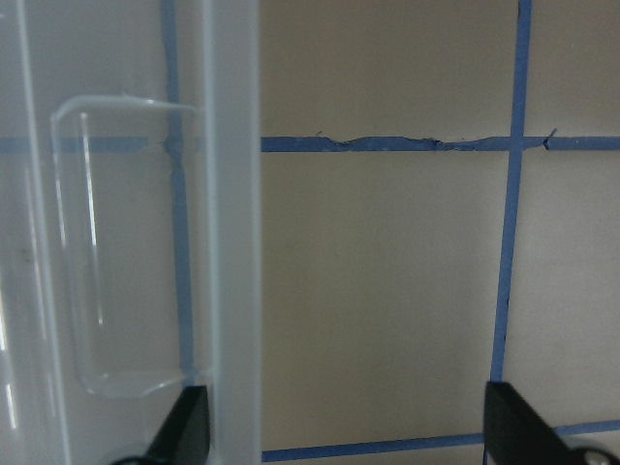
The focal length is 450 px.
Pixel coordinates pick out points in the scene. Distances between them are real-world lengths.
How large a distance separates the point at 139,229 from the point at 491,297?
0.869 feet

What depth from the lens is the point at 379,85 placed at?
30.5 cm

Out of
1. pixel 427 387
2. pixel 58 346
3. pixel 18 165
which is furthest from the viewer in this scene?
pixel 427 387

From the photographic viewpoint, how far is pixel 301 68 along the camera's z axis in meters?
0.297

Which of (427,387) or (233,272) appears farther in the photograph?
(427,387)

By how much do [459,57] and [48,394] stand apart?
1.231 feet

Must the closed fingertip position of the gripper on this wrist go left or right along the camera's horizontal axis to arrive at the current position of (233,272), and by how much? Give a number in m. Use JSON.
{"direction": "left", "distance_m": 0.069}

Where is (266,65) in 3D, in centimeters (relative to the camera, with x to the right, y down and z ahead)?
(-3.2, -10.8, 29.4)

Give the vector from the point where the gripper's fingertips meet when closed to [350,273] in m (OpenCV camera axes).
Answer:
(0.014, -0.028, 0.169)

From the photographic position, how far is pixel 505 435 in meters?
0.131

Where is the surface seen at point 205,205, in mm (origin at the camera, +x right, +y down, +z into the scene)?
(-76, -16, 308)

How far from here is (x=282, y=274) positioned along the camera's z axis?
0.323 m

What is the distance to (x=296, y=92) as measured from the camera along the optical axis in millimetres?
300

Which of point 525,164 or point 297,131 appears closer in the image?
point 297,131

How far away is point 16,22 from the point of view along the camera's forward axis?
273 mm

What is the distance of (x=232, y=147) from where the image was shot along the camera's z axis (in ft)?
0.991

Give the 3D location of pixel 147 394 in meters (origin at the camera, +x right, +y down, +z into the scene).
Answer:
(-0.124, 0.122, 0.329)

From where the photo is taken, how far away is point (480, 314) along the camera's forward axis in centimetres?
34.7

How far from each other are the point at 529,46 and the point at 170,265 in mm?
293

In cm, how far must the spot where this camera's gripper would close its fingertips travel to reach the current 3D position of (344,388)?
19.8

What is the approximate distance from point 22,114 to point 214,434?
261 mm

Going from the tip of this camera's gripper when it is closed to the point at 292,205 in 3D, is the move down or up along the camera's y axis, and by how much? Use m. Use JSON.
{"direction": "up", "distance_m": 0.077}

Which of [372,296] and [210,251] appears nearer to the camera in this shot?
[210,251]

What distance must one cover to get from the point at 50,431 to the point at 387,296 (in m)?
0.267

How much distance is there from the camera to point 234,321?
326 mm

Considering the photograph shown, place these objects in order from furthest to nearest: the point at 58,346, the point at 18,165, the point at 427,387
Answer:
the point at 427,387 → the point at 58,346 → the point at 18,165

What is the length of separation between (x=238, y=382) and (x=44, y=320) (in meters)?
0.143
